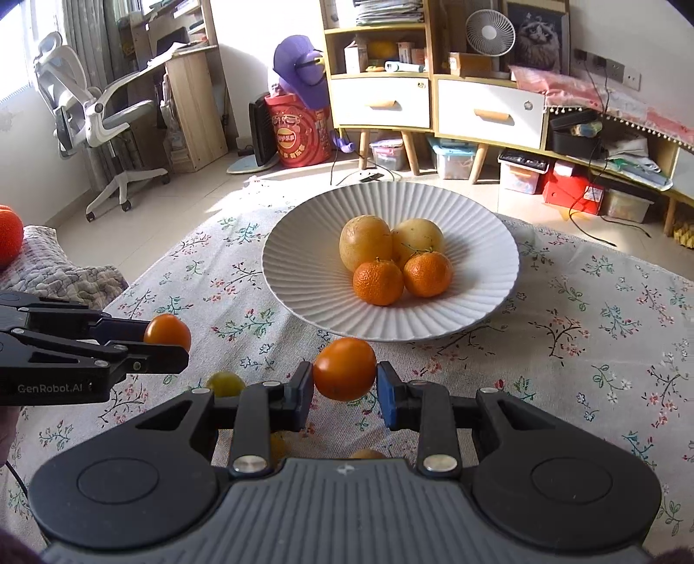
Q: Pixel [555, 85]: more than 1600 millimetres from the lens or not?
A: nope
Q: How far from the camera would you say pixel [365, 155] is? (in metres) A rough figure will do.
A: About 1.19 metres.
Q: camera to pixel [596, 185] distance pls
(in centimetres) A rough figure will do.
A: Close to 81 centimetres.
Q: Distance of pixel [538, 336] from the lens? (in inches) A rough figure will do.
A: Roughly 8 inches from the viewpoint.
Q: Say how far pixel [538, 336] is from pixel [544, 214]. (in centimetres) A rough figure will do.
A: Estimated: 92 centimetres.
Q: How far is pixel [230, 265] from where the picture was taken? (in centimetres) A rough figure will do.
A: I'd say 31 centimetres.
